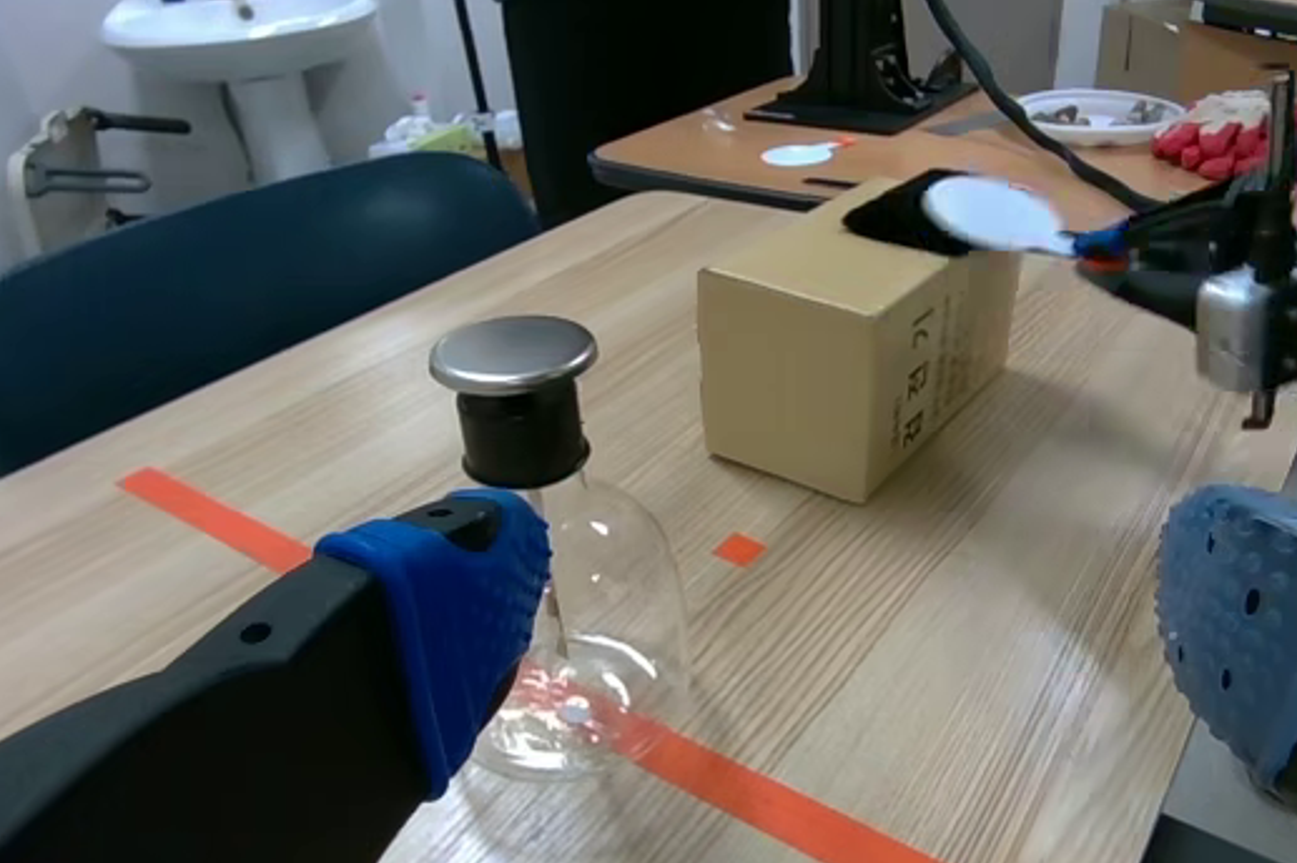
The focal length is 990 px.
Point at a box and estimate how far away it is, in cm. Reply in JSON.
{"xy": [844, 339], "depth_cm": 44.1}
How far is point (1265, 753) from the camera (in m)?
0.10
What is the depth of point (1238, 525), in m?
0.10
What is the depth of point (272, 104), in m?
2.36
